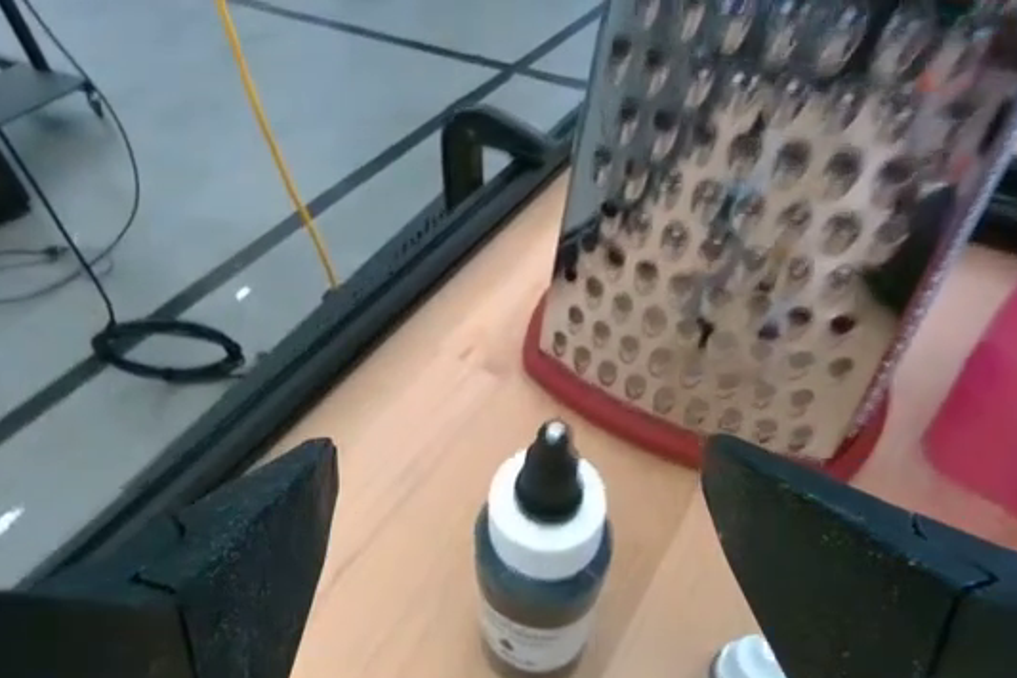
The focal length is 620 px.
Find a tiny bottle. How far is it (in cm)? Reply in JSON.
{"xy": [540, 524], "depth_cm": 13.7}
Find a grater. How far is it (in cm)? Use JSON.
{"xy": [800, 125], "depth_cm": 16.4}
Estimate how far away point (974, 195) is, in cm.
16.2
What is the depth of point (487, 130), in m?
0.388
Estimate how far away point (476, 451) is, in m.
0.262
